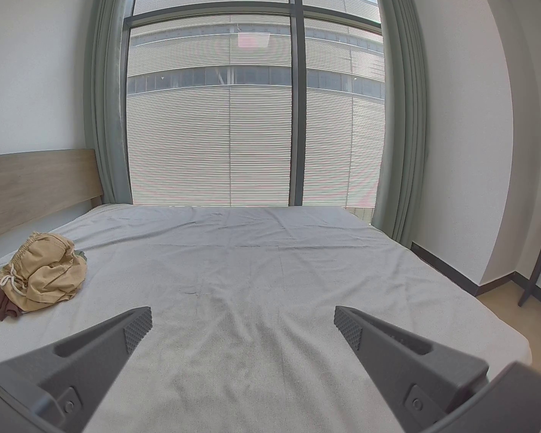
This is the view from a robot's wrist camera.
* **the surface at (x=80, y=292) range from camera:** 0.419 meters
* **farthest of the surface at (x=365, y=141) and the surface at (x=411, y=294):** The surface at (x=365, y=141)
* **the surface at (x=117, y=219) z distance from camera:** 1.015 meters
